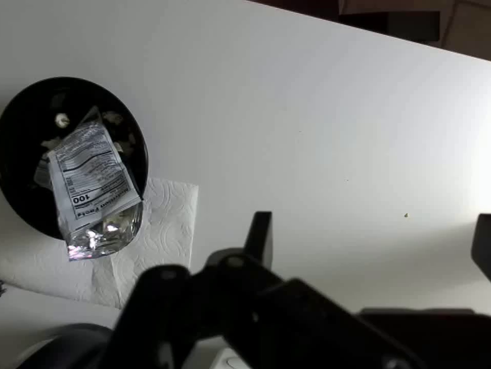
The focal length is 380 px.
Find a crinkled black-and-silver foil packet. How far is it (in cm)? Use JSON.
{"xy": [94, 177], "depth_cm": 41.6}
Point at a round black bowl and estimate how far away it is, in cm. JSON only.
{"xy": [18, 158], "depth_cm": 45.4}
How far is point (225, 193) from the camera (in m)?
0.46
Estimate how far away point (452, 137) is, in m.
0.42
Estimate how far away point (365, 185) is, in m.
0.44
